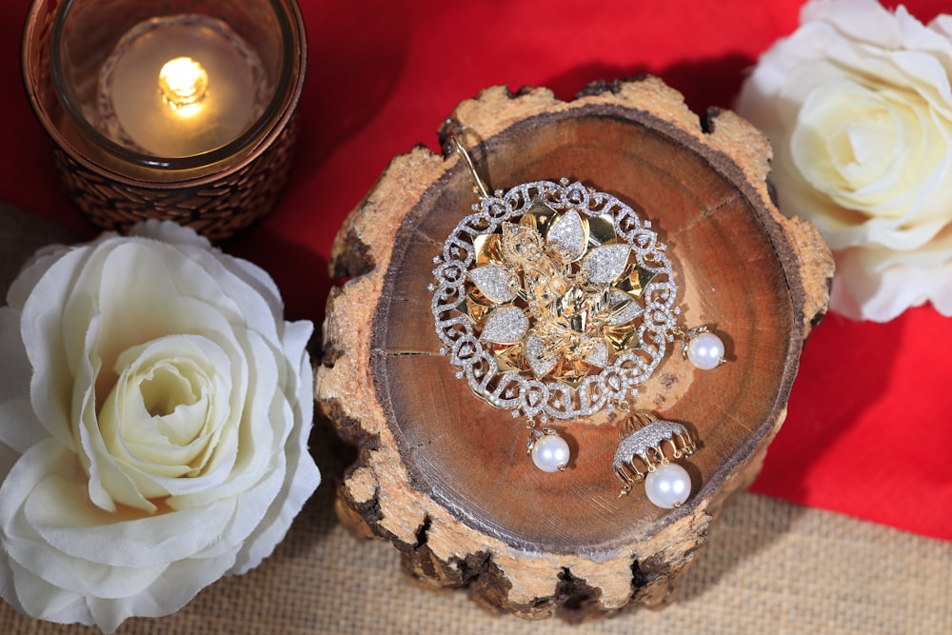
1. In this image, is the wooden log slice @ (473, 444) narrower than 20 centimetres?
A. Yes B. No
A.
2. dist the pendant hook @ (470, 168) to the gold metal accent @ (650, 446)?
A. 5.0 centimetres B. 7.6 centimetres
B.
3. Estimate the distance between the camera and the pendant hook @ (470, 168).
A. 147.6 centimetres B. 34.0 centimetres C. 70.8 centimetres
B.
